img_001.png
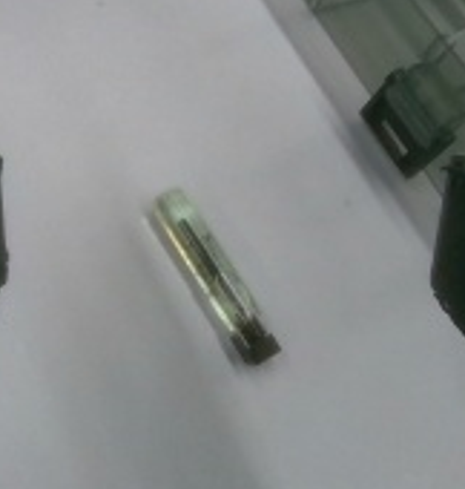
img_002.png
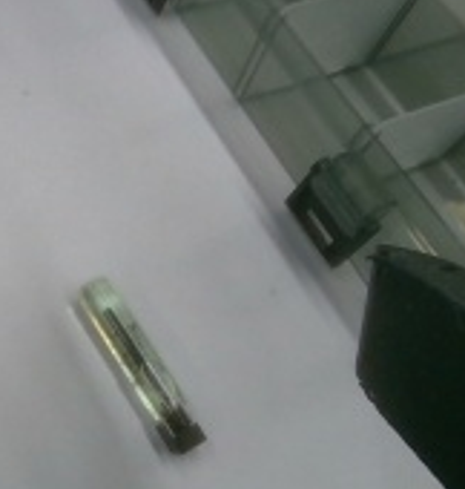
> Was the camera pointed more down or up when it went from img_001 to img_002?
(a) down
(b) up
b
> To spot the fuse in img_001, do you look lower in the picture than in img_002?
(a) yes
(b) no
b
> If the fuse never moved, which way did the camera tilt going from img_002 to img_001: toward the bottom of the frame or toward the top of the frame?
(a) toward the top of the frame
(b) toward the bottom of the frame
b
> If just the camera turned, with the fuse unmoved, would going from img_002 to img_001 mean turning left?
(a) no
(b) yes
b
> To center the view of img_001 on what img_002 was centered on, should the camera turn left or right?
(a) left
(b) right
b
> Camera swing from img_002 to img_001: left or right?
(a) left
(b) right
a
